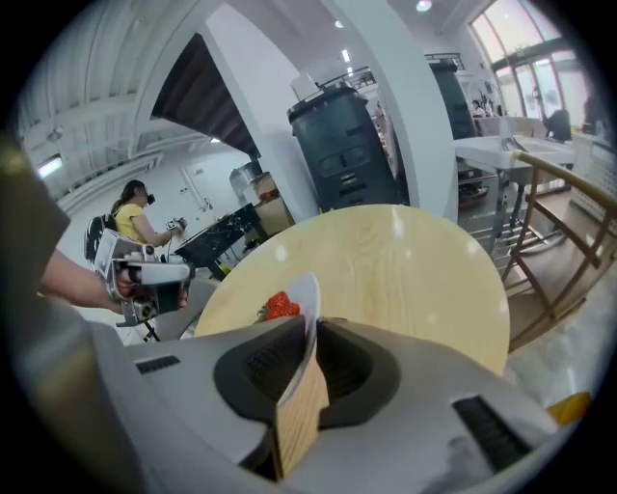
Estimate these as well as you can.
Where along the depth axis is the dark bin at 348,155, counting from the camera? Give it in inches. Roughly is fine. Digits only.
33

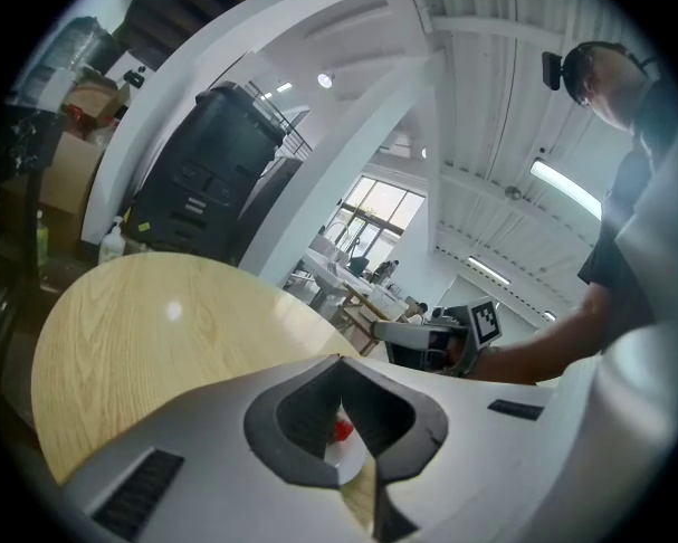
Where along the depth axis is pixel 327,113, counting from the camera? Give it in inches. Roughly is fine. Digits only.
168

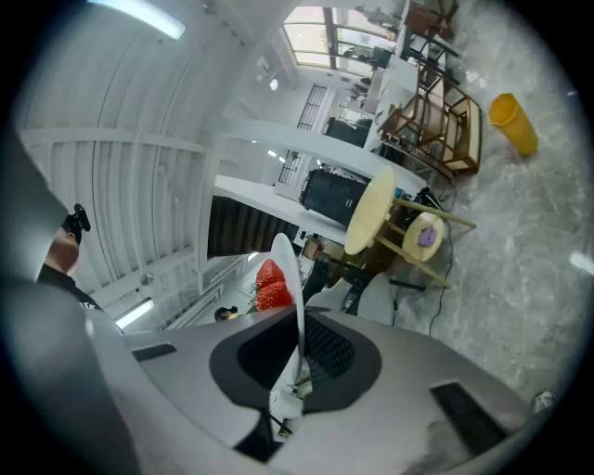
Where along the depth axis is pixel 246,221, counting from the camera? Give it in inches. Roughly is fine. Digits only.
106

